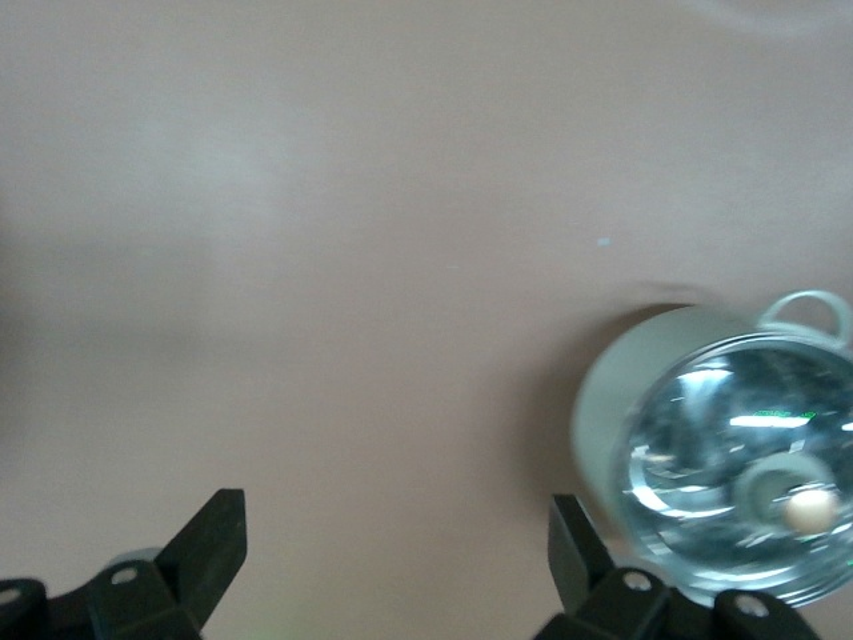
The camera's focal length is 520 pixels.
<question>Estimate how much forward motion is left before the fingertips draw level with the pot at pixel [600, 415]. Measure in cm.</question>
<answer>31.2</answer>
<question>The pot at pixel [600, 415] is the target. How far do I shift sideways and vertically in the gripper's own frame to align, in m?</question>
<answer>0.167 right, then 0.048 down</answer>
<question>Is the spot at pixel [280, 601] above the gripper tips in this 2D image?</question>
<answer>no</answer>
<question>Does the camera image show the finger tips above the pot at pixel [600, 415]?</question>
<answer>no</answer>
